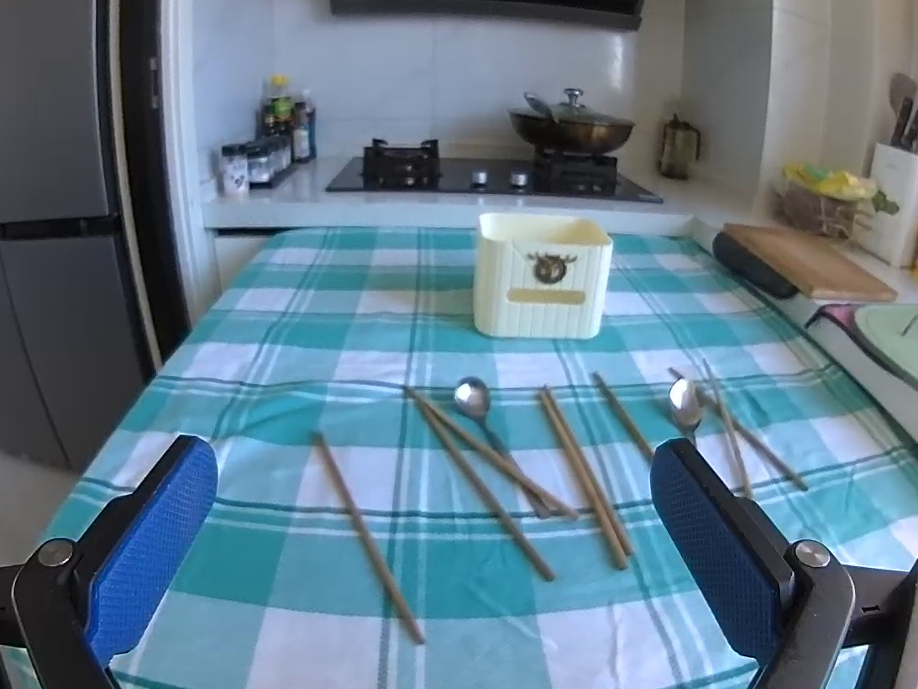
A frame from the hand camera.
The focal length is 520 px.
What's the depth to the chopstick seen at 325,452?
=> around 43.2 centimeters
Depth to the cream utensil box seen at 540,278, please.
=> around 59.1 centimeters
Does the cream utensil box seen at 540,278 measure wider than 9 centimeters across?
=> yep
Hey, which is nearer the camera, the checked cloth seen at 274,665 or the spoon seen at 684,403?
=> the checked cloth
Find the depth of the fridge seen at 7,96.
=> around 80.5 centimeters
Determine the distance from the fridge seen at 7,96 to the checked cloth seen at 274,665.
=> around 121.4 centimeters
